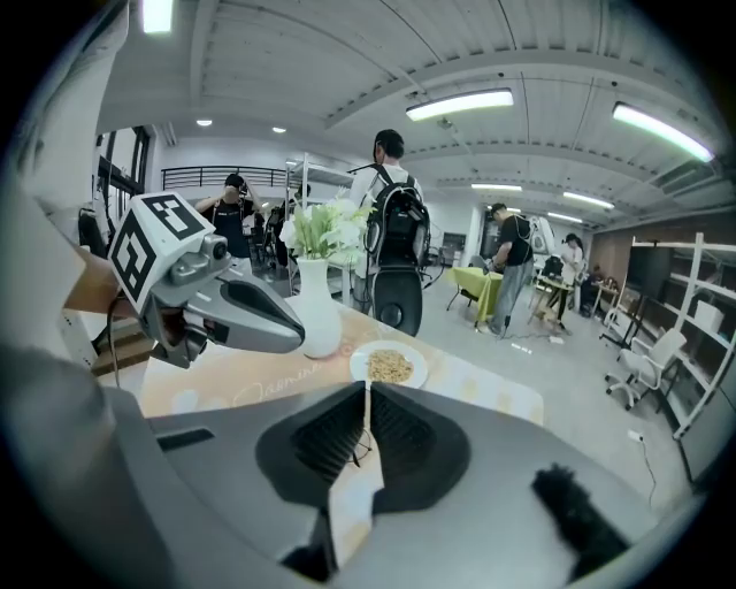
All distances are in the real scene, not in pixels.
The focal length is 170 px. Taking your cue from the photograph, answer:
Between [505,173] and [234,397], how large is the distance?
519.5cm

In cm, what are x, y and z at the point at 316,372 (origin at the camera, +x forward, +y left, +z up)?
(30.9, 10.8, -14.8)

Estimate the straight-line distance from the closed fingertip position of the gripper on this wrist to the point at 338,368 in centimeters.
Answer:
24.2

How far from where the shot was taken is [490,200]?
428.3cm

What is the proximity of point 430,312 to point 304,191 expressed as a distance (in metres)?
2.31

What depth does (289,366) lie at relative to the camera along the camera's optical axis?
314 millimetres

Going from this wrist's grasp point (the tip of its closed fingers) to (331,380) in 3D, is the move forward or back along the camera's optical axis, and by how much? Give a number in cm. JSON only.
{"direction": "forward", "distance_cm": 18.6}

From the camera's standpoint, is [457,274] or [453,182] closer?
[457,274]

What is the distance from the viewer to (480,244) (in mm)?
4844

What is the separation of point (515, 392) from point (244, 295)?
0.47m

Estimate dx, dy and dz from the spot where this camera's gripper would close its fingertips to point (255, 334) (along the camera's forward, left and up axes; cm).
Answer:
(1.6, 8.8, 2.2)

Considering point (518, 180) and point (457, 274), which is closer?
point (457, 274)

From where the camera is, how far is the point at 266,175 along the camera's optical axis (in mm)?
4482

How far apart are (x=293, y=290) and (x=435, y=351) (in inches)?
106.94

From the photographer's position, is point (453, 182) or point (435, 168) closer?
point (435, 168)

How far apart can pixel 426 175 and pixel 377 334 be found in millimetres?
5095

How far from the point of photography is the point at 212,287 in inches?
4.74

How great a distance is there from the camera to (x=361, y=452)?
0.18 m

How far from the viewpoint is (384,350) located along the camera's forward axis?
1.204 feet

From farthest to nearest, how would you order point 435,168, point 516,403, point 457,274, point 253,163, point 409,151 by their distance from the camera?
point 253,163, point 435,168, point 409,151, point 457,274, point 516,403

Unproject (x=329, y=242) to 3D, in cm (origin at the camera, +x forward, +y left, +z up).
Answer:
(25.3, 6.6, 8.2)

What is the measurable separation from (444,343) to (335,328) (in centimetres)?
170.4

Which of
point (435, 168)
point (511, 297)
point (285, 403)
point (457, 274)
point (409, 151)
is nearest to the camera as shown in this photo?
point (285, 403)

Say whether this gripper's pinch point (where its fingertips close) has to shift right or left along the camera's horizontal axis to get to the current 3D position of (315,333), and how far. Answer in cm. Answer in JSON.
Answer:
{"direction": "left", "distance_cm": 10.2}

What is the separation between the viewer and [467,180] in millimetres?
3803

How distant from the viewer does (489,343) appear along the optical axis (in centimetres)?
172.5

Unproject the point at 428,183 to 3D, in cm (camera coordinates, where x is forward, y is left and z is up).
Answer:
(451.5, -166.8, 336.5)
